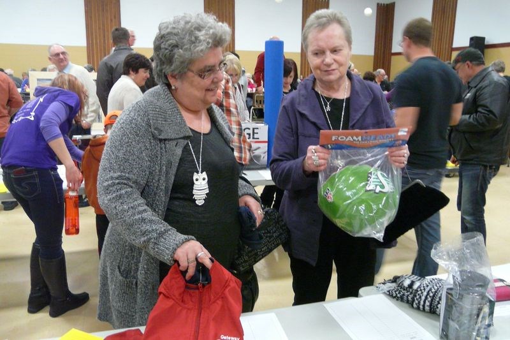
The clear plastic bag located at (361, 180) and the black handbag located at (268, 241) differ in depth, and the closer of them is the clear plastic bag.
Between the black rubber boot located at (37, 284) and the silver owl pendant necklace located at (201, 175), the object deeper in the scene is the black rubber boot.
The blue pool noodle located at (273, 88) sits eleven feet from the camera.
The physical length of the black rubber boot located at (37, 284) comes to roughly one foot.
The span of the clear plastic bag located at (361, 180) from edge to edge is one foot.
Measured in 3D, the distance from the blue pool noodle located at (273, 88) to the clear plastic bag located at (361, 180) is five feet.
